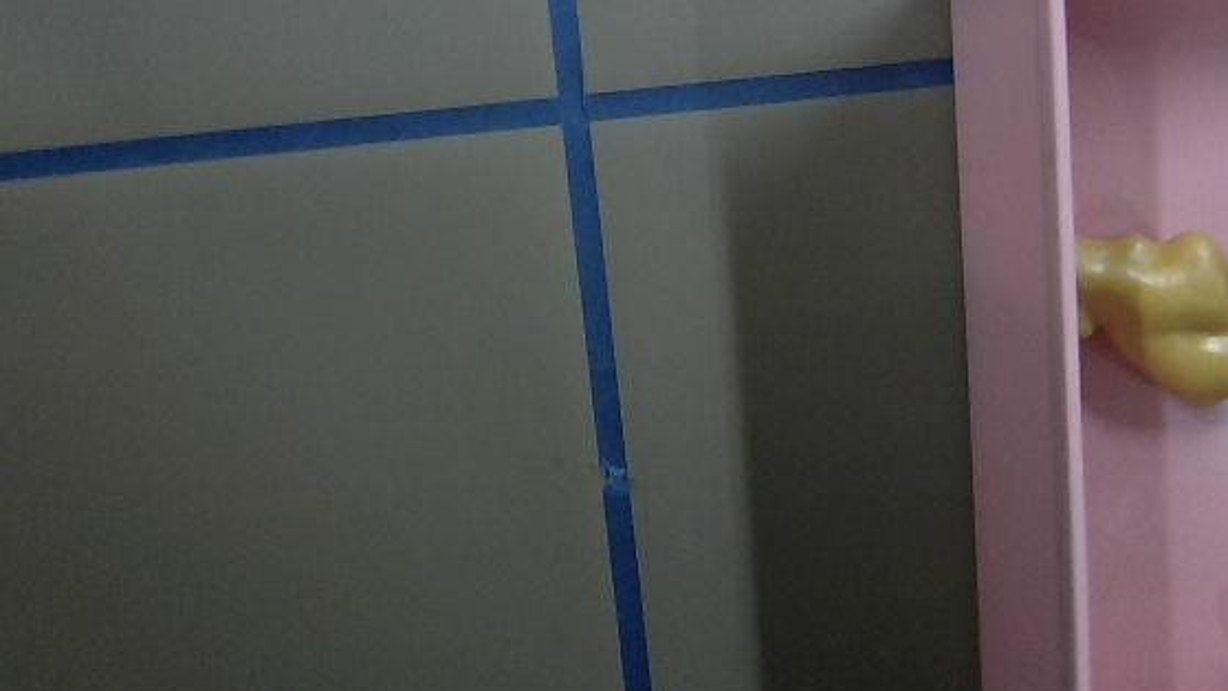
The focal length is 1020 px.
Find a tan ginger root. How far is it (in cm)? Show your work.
Position in the image: (1158, 298)
Endpoints: (1214, 240), (1219, 398)
Apparent size = √((1219 − 1214)² + (398 − 240)²) = 158 px
Physical size ≈ 5.4 cm
Depth = focal length × physical size / apparent size = 1020 × 5.4 / 158 = 34.9 cm
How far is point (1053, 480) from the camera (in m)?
0.286
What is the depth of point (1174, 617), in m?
0.384
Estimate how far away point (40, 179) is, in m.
0.349
